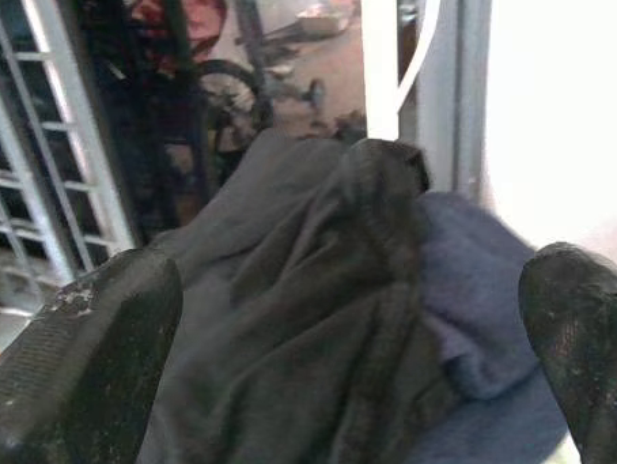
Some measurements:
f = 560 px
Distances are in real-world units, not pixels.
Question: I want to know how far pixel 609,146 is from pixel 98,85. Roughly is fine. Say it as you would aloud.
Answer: eight hundred thirty-three millimetres

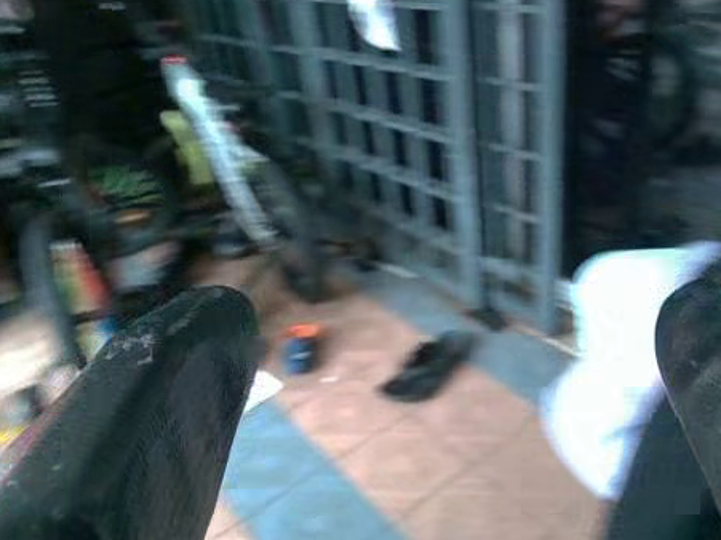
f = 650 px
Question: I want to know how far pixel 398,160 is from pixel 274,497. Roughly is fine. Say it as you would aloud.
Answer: seven hundred seventy-six millimetres

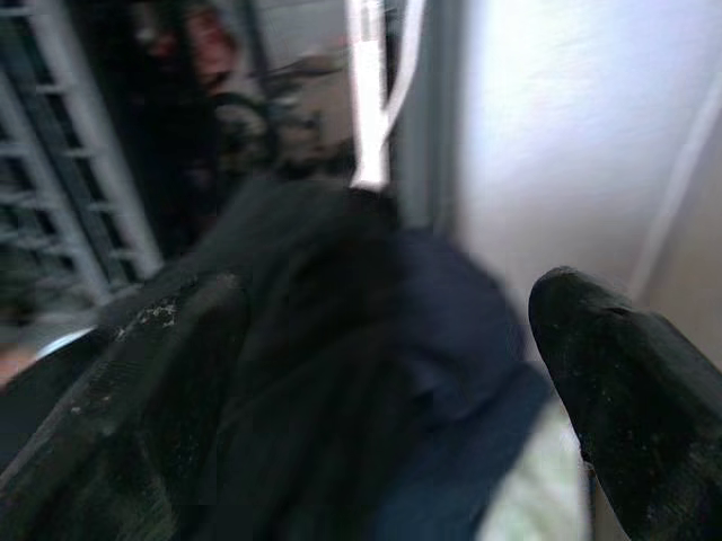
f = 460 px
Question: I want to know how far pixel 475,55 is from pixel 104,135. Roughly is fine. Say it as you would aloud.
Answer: seven hundred twenty-nine millimetres

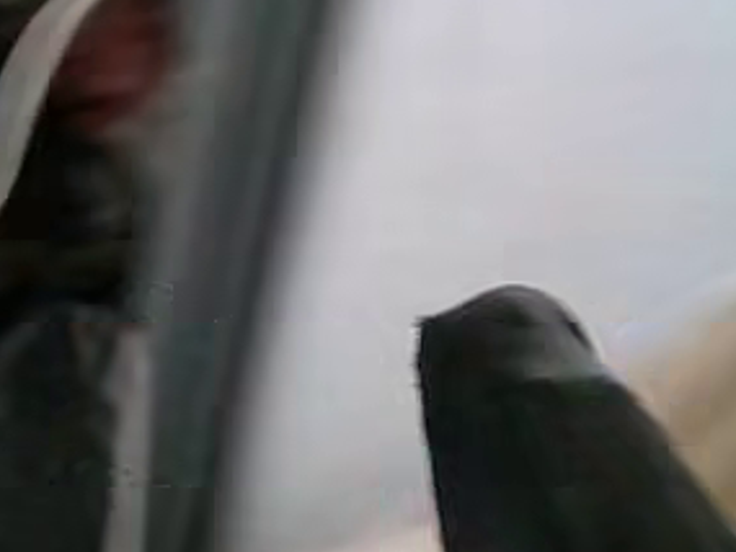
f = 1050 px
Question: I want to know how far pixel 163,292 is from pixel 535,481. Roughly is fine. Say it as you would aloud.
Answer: six hundred sixty millimetres

